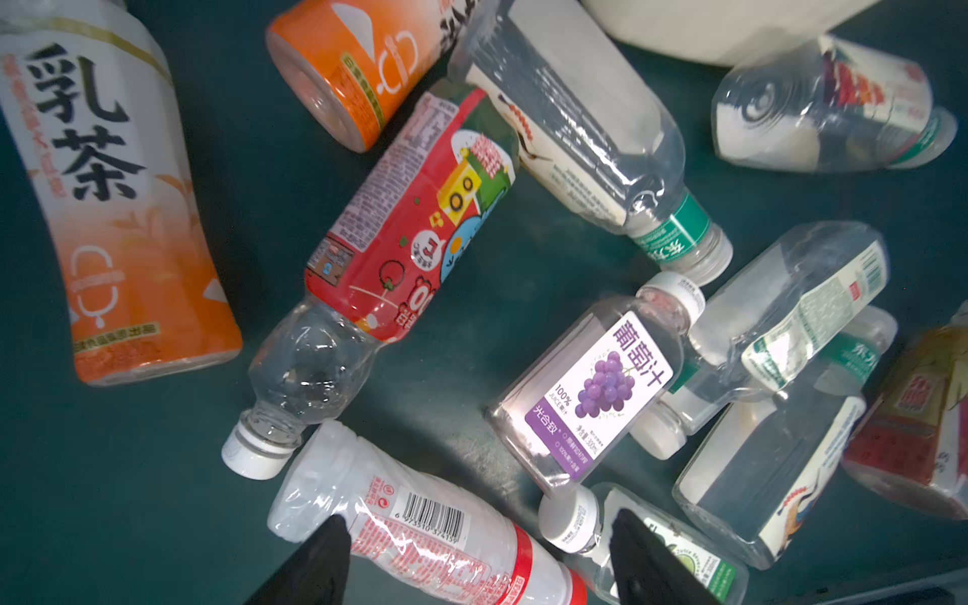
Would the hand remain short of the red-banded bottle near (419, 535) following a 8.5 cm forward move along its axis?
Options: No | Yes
No
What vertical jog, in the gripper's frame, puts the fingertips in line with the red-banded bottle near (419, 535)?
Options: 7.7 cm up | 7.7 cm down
7.7 cm down
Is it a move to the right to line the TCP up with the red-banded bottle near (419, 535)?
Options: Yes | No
No
